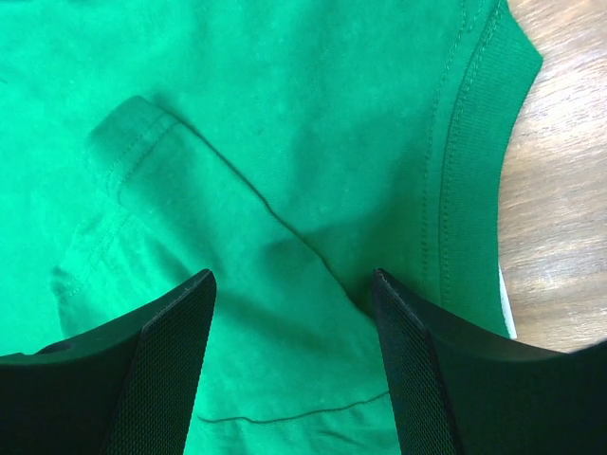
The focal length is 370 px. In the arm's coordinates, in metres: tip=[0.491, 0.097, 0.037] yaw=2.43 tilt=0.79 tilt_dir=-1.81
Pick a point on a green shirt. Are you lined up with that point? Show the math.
Green shirt: pixel (287, 147)
Going straight down, the gripper lands at: (308, 267)
Gap right in the image: about -0.009 m
Gap up in the image: about 0.052 m
Image right, in the arm's axes = (cos(yaw), sin(yaw)) = (cos(2.43), sin(2.43)) = (-0.757, 0.653)
Image up, in the arm's axes = (-sin(yaw), cos(yaw)) = (-0.653, -0.757)
Move = gap right * image right + gap up * image up = -0.009 * (-0.757, 0.653) + 0.052 * (-0.653, -0.757) = (-0.027, -0.045) m
New position = tip + move = (0.491, 0.097) + (-0.027, -0.045) = (0.464, 0.052) m
Distance to move = sqrt((-0.027)^2 + (-0.045)^2) = 0.052 m
Lined up (within 0.02 m)? 0.052 >= 0.02, so no
